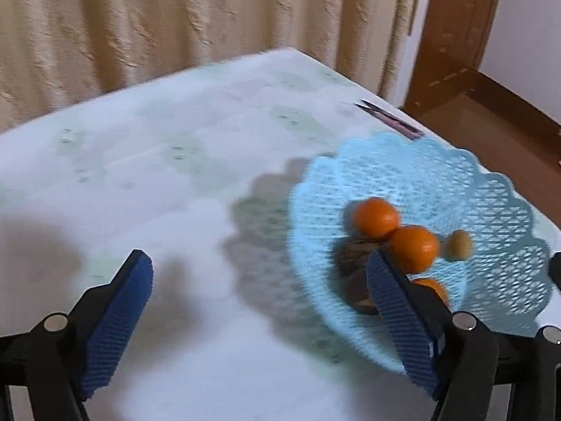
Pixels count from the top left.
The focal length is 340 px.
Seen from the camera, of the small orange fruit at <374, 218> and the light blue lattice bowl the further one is the light blue lattice bowl.
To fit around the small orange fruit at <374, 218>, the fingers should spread 32 mm.
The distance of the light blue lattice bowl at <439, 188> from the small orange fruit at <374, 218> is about 89 mm.
